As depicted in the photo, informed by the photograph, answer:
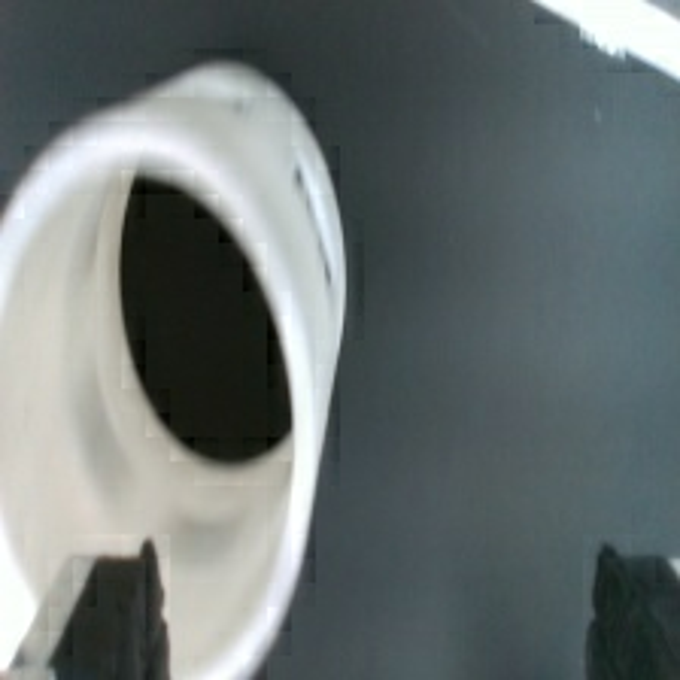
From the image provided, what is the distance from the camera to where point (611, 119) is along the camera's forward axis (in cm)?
18.9

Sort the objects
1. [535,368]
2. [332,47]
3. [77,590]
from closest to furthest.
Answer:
[77,590] → [332,47] → [535,368]

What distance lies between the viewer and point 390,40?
0.18 m

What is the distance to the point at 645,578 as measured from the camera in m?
0.08

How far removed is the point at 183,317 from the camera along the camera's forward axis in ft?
0.60

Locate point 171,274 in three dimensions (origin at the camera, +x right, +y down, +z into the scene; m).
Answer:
(-0.065, -0.013, 0.181)

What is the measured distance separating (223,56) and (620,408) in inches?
7.02

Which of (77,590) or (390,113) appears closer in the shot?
(77,590)

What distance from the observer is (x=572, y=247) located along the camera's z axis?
193 millimetres

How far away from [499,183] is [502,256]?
0.053 feet

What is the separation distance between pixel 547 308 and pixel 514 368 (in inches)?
0.75

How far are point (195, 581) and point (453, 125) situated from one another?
0.13 meters

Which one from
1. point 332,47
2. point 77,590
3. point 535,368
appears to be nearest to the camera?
point 77,590

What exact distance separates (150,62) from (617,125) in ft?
0.58

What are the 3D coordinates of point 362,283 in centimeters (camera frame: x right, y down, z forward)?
(0.7, -1.1, 18.7)

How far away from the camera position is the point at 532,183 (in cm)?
18.8

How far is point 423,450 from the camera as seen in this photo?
0.20 metres

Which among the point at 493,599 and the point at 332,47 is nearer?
the point at 332,47

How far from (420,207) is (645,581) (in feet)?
0.40

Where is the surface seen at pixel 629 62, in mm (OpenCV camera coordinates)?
(111, -59, 187)

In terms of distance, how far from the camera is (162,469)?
17.3 centimetres

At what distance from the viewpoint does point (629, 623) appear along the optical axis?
0.07m

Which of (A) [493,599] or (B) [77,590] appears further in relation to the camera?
(A) [493,599]
